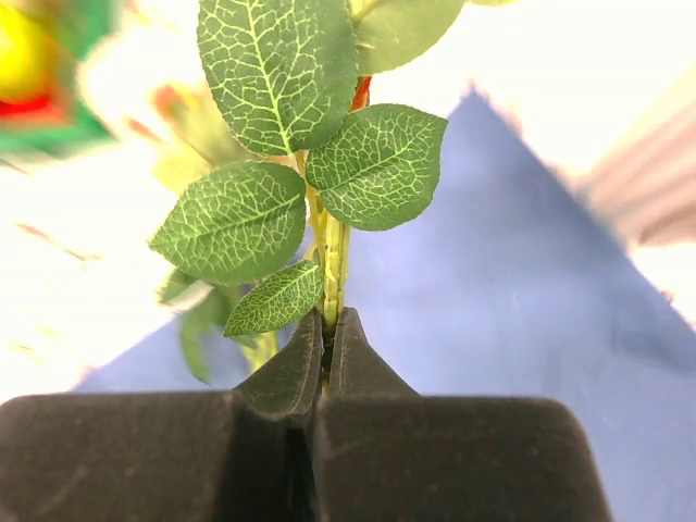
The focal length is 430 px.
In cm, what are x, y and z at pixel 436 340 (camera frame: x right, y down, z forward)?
(6.2, 5.6, 31.0)

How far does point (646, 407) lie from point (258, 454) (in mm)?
317

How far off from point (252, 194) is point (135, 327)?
1.014 feet

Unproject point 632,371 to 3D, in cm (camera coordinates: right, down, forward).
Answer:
(18.8, 7.2, 28.1)

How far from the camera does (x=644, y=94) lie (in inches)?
12.15

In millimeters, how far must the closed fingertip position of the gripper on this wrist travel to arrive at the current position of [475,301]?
187

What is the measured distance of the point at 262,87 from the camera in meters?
0.09

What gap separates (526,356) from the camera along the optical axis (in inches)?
11.66

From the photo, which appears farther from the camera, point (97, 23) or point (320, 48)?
point (97, 23)

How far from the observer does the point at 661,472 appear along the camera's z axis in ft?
0.88

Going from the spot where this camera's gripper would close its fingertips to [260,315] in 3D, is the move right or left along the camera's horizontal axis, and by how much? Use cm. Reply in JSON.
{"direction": "left", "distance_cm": 2.1}

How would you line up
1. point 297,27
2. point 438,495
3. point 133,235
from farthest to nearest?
1. point 133,235
2. point 297,27
3. point 438,495

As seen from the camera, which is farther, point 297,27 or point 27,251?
point 27,251

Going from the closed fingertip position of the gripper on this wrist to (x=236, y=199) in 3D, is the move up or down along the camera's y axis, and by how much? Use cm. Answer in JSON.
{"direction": "up", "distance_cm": 3.5}

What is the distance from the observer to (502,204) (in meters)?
0.32

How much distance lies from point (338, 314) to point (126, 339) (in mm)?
298

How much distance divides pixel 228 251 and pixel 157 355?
0.29 m

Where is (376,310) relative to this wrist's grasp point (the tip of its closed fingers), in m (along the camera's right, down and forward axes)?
(0.025, 0.016, 0.173)

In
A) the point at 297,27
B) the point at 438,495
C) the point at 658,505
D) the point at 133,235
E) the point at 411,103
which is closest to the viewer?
the point at 438,495

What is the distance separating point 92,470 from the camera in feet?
0.10

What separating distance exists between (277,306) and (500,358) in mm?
220

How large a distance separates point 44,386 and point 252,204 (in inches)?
14.92

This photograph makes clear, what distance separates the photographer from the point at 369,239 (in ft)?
1.09

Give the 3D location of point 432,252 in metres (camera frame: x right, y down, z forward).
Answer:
(0.061, -0.008, 0.321)

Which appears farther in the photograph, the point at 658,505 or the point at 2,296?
the point at 2,296

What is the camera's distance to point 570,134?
1.031ft

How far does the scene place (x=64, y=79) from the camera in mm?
376
